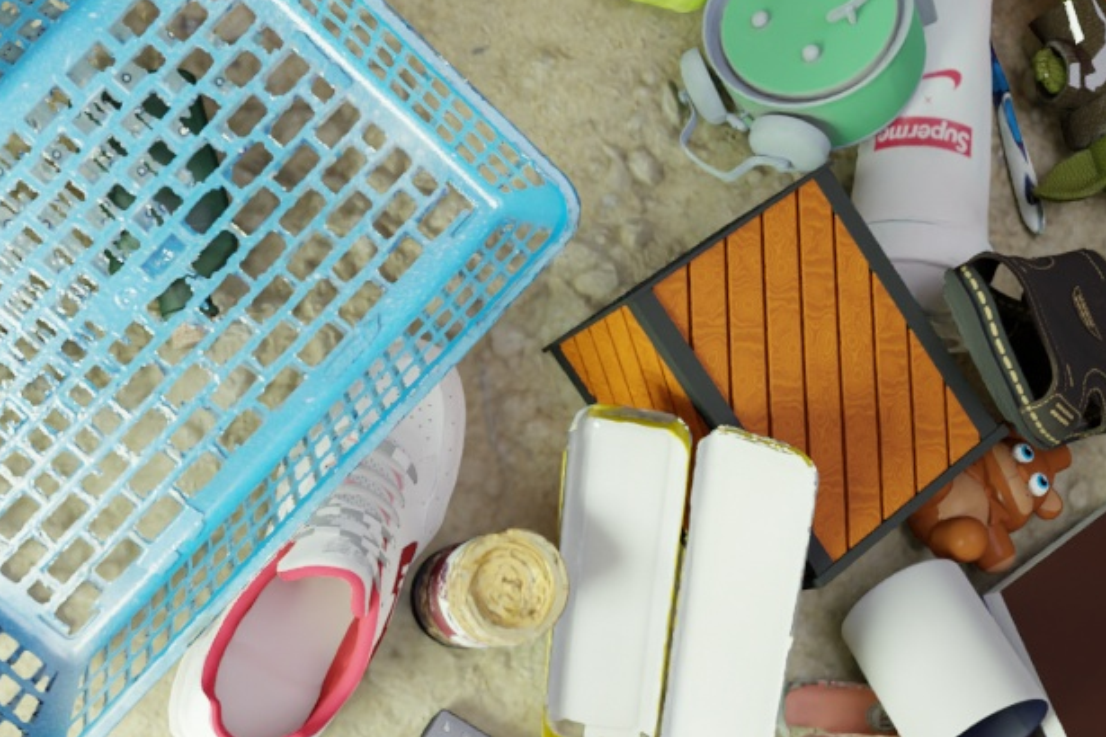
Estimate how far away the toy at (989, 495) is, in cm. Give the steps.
Endpoints: (941, 558), (1066, 449)
Real span ~ 10.0 cm
Span in the image = sqrt((1066 - 941)**2 + (558 - 449)**2) = 166 px
Focal length ~ 1650 px
Distance from the camera = focal length * real span / span in the image = 1650 * 10.0 / 166 = 99.4 cm
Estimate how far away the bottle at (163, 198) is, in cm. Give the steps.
Endpoints: (154, 92), (165, 322)
Real span ~ 11.3 cm
Span in the image = sqrt((165 - 154)**2 + (322 - 92)**2) = 230 px
Distance from the camera = focal length * real span / span in the image = 1650 * 11.3 / 230 = 81.1 cm
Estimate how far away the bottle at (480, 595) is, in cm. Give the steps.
Endpoints: (411, 591), (569, 591)
Real span ~ 7.9 cm
Span in the image = 569 - 411 = 158 px
Distance from the camera = focal length * real span / span in the image = 1650 * 7.9 / 158 = 82.5 cm
